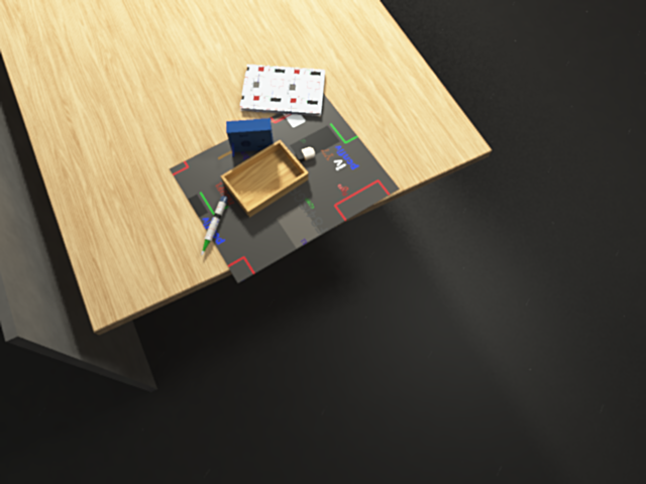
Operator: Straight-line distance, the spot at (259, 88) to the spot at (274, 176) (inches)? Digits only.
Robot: 10
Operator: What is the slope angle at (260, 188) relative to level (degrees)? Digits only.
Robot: 0
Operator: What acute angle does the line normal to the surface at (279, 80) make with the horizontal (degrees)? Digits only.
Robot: 90
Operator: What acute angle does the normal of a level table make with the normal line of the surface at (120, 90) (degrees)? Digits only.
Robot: 0
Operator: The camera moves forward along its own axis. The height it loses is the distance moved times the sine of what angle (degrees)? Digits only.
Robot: 67
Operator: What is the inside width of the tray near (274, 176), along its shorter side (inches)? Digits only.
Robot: 4
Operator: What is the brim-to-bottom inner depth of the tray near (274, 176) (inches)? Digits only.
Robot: 1
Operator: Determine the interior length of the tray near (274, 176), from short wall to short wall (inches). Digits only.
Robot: 6
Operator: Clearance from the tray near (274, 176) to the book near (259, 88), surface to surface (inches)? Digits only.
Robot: 4
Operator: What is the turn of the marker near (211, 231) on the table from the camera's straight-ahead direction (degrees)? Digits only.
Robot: 14
